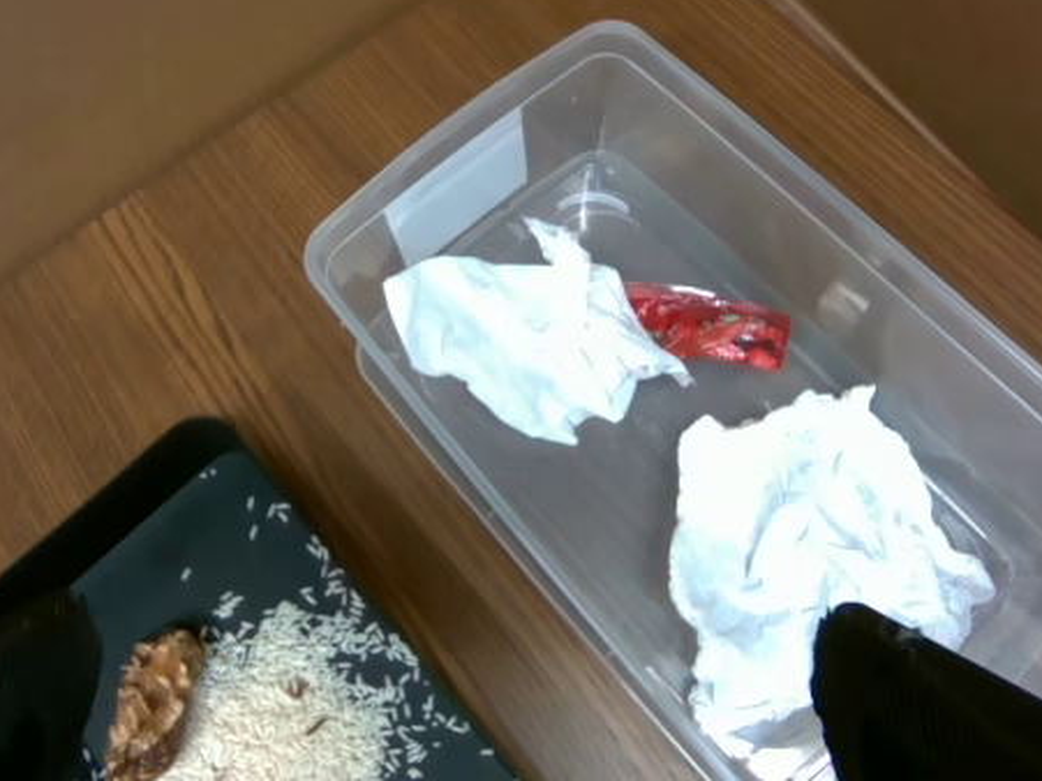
the red wrapper grasp width = 32mm.
length of the red wrapper = 73mm.
the red wrapper camera depth = 373mm.
